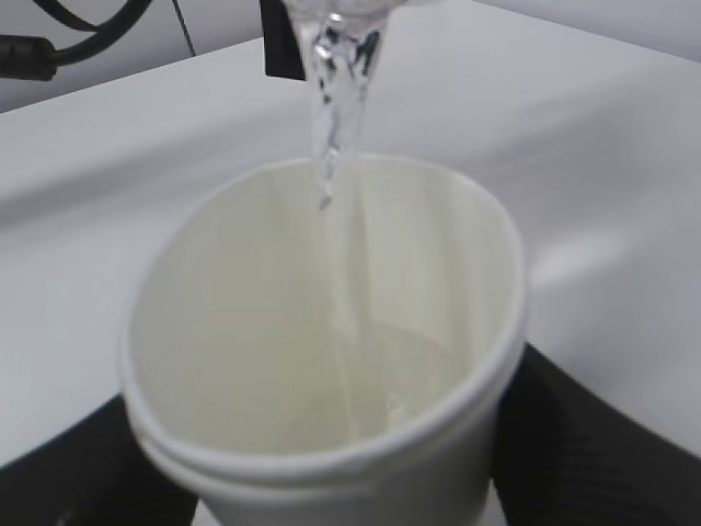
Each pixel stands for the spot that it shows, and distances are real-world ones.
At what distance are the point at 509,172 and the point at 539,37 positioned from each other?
0.817 feet

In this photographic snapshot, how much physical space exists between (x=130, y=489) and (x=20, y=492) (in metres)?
0.014

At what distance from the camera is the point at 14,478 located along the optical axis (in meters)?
0.067

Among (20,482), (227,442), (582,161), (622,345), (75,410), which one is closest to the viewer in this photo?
(20,482)

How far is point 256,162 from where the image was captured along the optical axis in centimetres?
40.4

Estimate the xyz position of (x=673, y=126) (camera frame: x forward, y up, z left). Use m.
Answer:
(0.332, 0.071, -0.196)

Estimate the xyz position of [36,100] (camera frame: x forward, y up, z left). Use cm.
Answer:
(63.6, 16.7, 37.1)

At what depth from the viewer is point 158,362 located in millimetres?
92

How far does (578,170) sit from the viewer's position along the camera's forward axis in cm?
31.2

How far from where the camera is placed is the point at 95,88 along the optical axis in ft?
2.119

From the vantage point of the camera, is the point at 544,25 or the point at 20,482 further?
the point at 544,25

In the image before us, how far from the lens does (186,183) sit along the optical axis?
0.398m

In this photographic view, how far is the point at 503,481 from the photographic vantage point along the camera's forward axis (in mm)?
103

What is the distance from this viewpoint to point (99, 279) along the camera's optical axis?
1.036 feet

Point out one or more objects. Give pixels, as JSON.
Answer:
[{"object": "cup", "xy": [328, 361]}]

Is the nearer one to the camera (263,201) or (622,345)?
(263,201)

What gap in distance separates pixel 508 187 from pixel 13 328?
0.937 feet

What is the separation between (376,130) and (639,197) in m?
0.194
